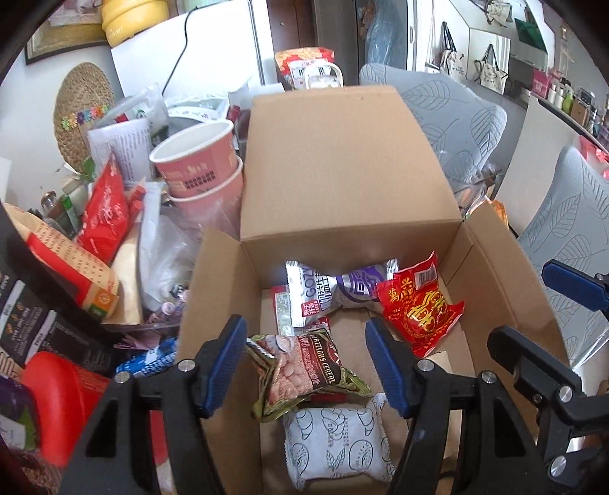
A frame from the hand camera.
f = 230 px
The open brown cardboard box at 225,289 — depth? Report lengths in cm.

17.1 cm

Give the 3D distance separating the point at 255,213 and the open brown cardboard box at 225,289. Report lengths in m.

0.084 m

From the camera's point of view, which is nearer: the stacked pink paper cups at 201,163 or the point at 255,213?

the stacked pink paper cups at 201,163

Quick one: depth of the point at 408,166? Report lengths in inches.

9.0 in

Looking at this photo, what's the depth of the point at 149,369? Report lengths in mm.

199 mm

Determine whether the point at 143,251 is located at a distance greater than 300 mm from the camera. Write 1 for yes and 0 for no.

0

